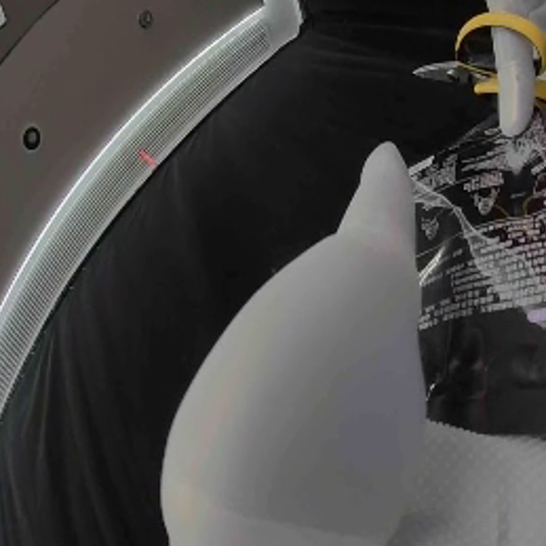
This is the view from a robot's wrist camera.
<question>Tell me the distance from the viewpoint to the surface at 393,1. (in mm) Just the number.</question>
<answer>925</answer>
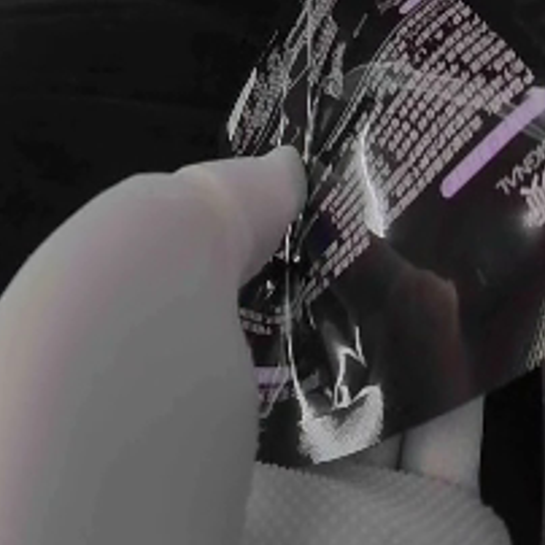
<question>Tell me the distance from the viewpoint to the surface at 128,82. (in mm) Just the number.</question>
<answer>765</answer>
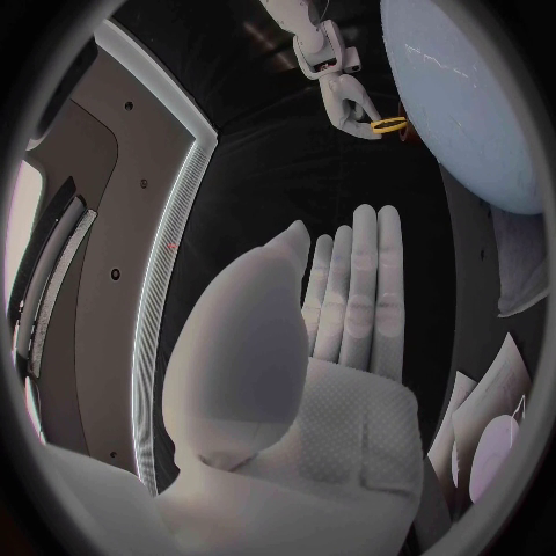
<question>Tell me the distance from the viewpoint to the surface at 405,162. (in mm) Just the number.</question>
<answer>518</answer>
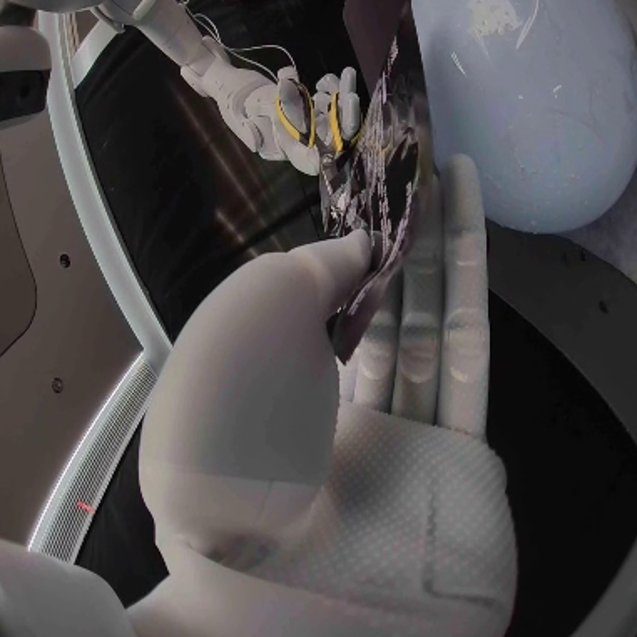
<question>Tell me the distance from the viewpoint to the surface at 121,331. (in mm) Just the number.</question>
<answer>1058</answer>
